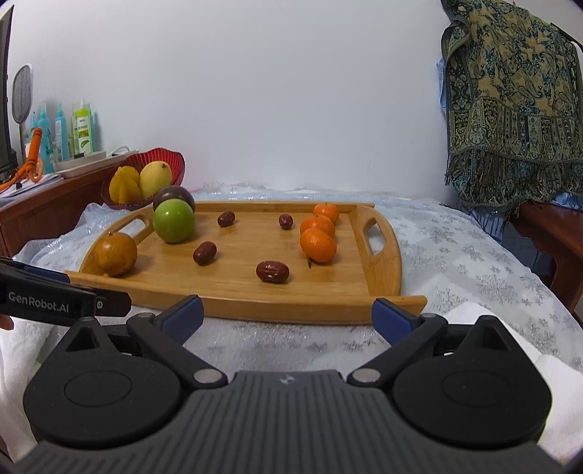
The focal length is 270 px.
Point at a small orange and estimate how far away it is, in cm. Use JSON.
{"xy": [316, 244], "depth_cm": 28.2}
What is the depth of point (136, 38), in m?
0.611
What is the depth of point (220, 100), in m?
0.692
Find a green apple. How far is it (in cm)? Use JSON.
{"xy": [173, 221], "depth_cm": 32.8}
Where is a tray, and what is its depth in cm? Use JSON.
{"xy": [357, 283], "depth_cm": 26.0}
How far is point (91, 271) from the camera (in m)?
0.259
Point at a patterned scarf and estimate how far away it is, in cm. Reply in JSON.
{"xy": [490, 124], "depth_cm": 48.5}
